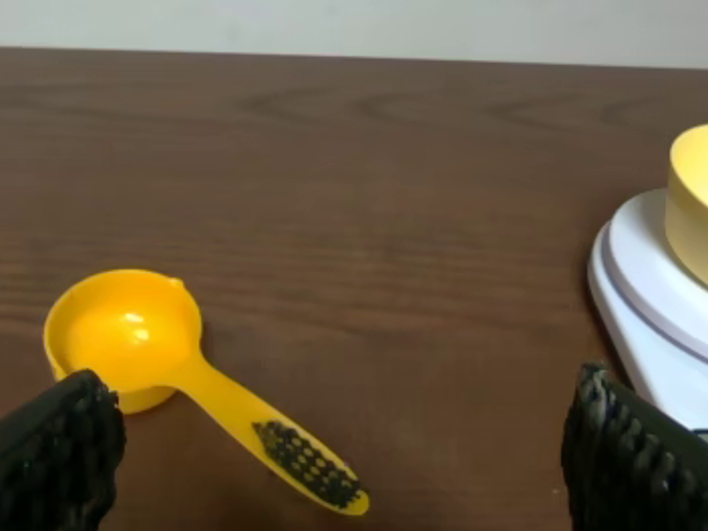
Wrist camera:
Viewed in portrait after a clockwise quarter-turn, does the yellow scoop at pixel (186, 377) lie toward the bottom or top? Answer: top
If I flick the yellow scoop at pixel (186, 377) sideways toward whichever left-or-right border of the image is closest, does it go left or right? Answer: left
